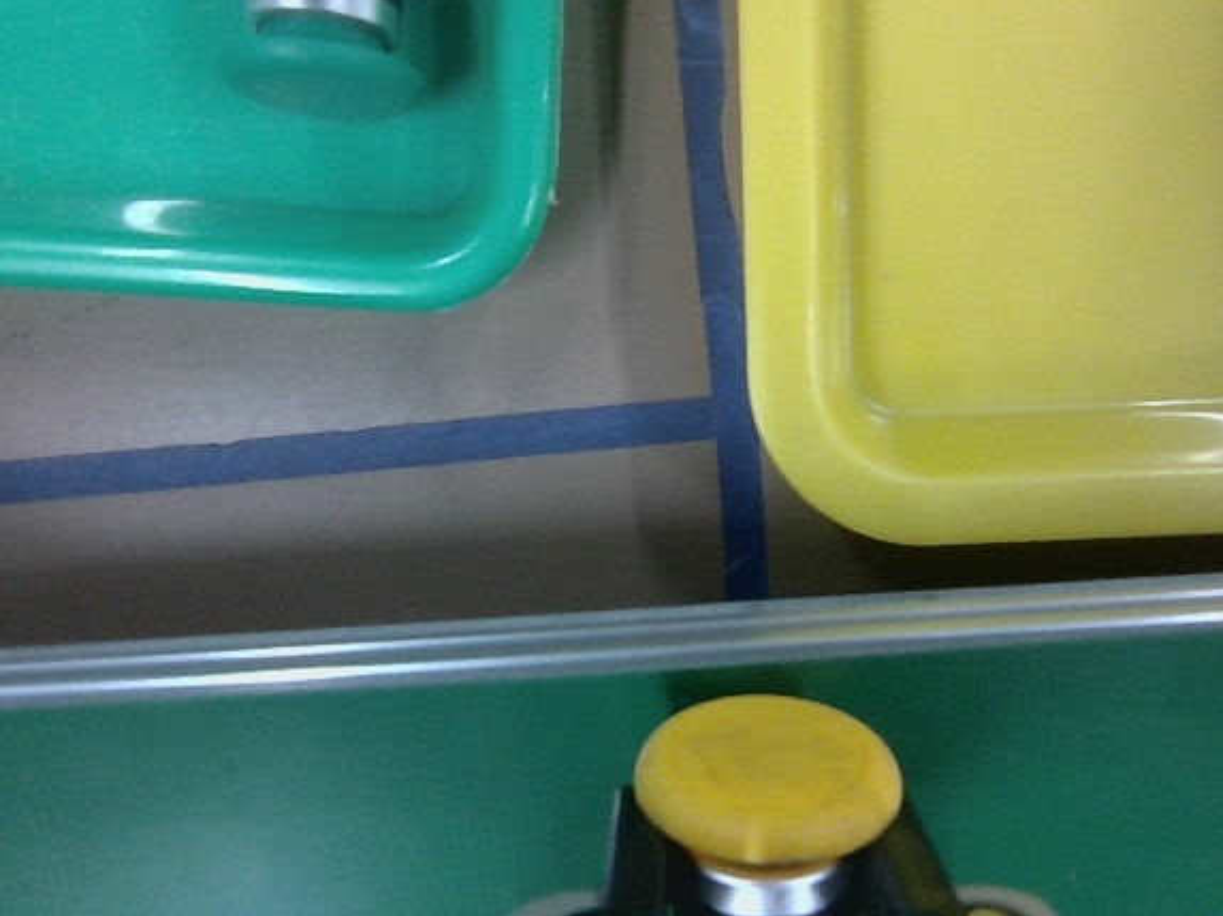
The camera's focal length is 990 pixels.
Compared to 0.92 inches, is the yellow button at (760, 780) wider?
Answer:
Yes.
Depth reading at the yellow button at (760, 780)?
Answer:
5.7 inches.
